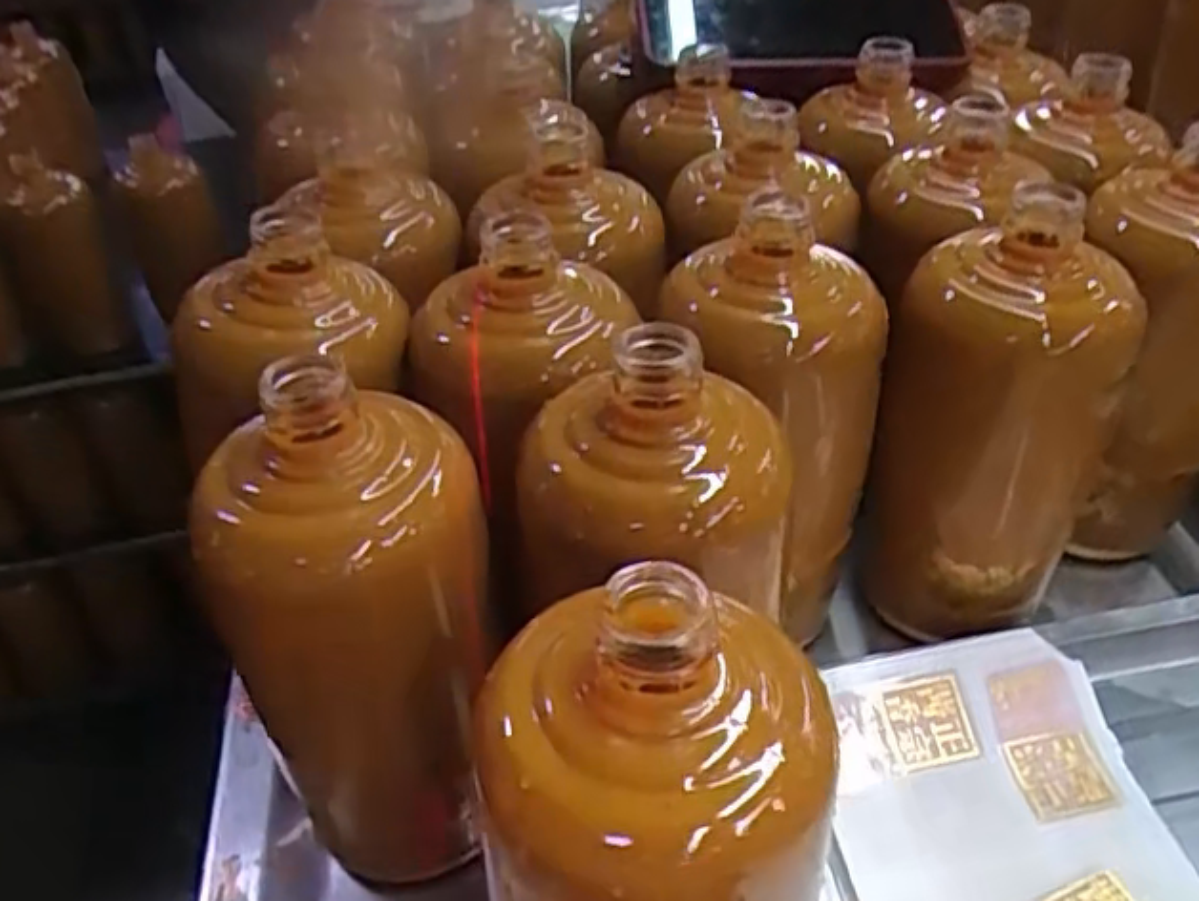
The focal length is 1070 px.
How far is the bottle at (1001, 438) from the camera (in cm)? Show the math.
Edges: (1065, 184), (906, 636)
Actual size ≈ 18.2 cm
Size in pixels = √((1065 − 906)² + (636 − 184)²) = 479 px
Distance = focal length × actual size ÷ size in pixels = 1070 × 18.2 ÷ 479 = 40.7 cm
